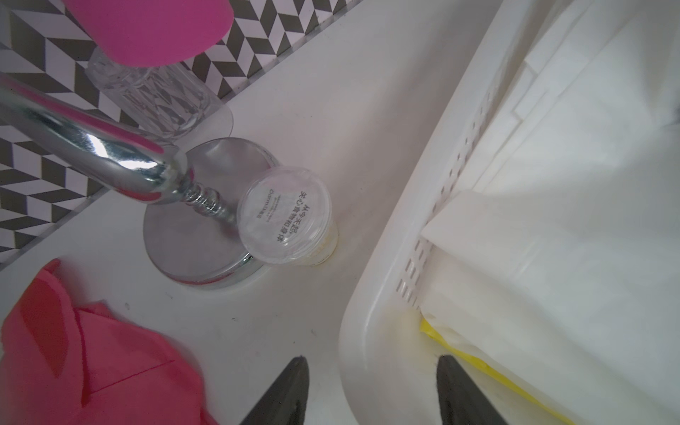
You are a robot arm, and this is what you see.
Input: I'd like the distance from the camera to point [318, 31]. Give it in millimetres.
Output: Around 321 mm.
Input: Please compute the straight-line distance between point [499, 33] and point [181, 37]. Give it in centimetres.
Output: The distance is about 17.9 cm.
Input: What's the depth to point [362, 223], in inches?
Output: The depth is 8.7 in.
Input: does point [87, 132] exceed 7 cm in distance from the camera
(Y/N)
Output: Y
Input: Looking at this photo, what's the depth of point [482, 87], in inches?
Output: That's 5.0 in.
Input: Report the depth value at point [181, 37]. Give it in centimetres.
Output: About 13.7 cm from the camera.
